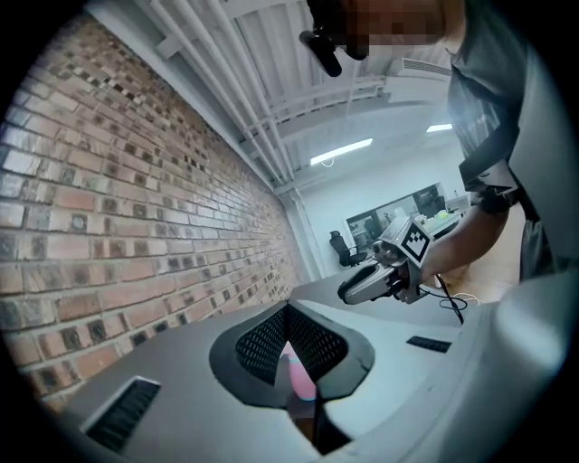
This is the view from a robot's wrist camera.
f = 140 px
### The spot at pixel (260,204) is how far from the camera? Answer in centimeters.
The depth is 164.0 cm.

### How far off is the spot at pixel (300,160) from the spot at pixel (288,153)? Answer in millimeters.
roughly 443 mm

